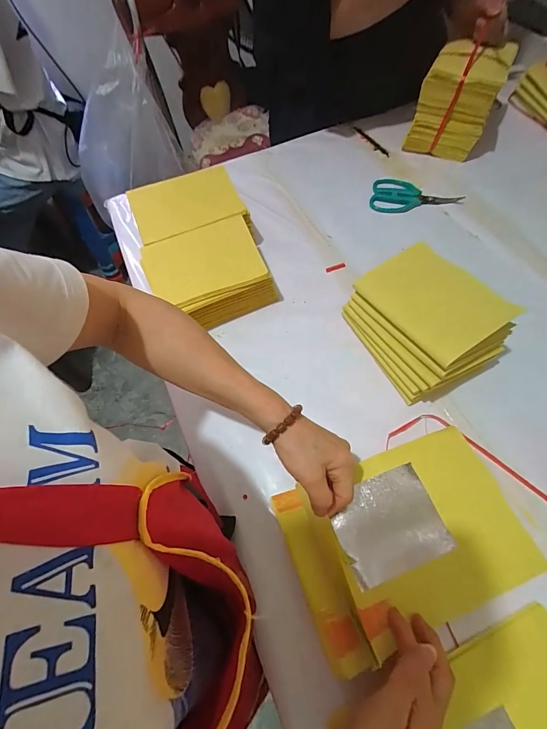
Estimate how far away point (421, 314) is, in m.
0.370
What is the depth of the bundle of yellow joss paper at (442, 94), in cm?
63.2
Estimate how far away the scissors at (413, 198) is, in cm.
60.8
